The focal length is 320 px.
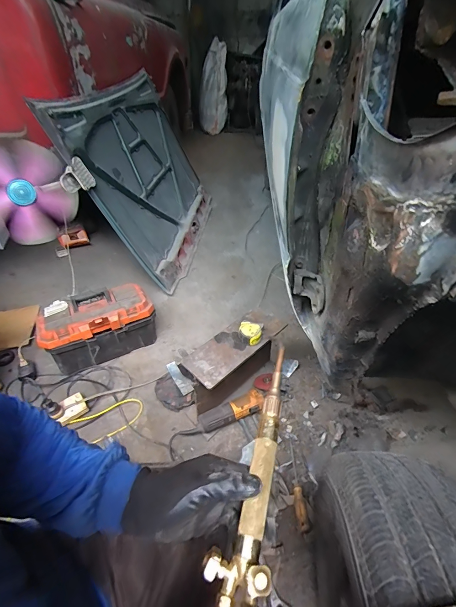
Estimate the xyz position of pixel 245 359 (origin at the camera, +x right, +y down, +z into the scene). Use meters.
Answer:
(0.048, 0.155, 0.889)

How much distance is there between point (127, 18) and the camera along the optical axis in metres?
1.948

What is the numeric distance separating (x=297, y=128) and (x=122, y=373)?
101.7 cm

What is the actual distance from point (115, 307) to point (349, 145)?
3.169ft

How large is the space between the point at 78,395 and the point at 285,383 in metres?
0.704

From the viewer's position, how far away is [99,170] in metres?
1.332

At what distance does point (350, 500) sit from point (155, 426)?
778 millimetres

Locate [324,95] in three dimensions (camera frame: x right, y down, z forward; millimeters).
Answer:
(141, -303, 466)

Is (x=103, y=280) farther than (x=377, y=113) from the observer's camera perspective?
Yes

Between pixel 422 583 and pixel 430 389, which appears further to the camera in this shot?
pixel 430 389

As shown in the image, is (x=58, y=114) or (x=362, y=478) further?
(x=58, y=114)

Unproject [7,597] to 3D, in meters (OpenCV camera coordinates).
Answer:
(-0.165, 0.221, 0.241)

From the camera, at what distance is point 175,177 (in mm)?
2142

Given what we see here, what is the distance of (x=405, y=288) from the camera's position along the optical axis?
1.067 feet

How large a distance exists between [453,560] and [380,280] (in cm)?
25.3

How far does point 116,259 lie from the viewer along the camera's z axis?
182.5 cm

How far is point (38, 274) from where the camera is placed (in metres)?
1.720

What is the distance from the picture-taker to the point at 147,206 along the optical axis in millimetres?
1668

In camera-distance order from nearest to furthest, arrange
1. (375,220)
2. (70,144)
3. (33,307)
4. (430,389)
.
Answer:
(375,220)
(430,389)
(70,144)
(33,307)

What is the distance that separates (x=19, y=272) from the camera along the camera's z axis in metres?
1.791

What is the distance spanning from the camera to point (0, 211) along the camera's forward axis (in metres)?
1.055

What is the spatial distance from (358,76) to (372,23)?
4.9cm

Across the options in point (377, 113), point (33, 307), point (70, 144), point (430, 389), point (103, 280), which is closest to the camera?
point (377, 113)
